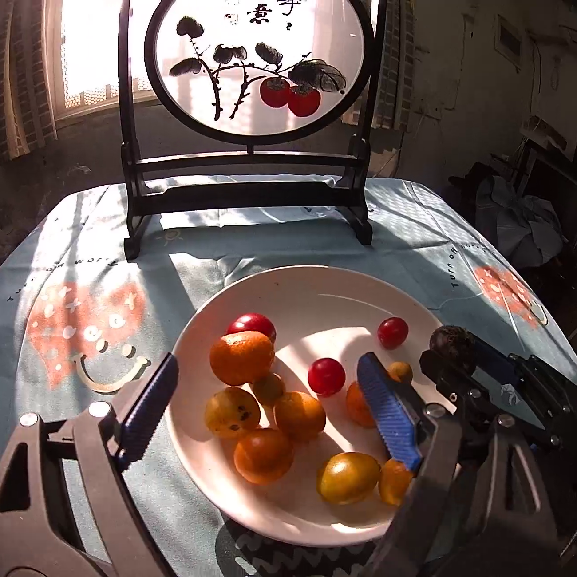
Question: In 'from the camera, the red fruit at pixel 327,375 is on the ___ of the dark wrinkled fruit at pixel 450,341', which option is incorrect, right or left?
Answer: right

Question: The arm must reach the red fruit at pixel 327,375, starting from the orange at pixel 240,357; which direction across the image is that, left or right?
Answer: right

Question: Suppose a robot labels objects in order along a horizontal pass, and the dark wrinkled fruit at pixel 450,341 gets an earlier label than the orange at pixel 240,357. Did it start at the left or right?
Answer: right

